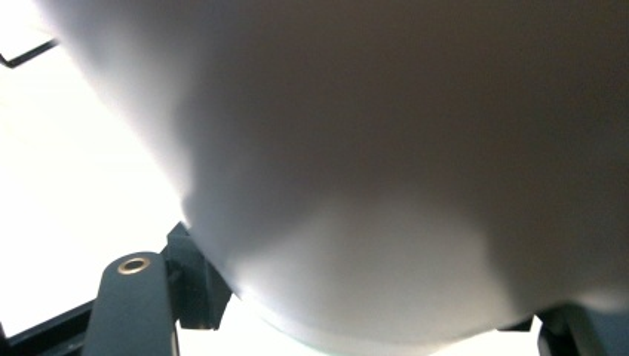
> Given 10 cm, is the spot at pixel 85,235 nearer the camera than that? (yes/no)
no
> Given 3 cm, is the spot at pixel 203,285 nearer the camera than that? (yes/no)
no
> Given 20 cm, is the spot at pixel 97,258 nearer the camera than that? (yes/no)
no
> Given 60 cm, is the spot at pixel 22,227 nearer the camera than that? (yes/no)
yes
